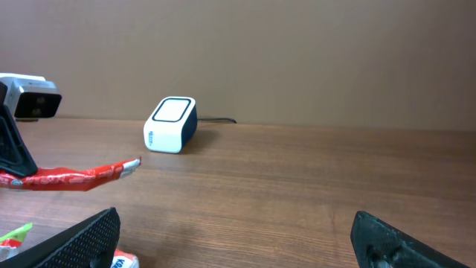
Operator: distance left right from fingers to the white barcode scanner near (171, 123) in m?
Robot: left by 0.136 m
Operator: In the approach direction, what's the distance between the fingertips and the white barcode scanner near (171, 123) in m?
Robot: 0.390 m
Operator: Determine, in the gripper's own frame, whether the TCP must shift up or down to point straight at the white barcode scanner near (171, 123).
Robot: down
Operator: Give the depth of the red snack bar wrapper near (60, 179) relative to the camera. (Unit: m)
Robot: 0.215 m
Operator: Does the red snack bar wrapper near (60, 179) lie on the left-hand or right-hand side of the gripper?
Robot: left
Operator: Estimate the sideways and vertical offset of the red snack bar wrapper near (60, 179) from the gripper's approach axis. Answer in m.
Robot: left by 0.158 m; down by 0.056 m
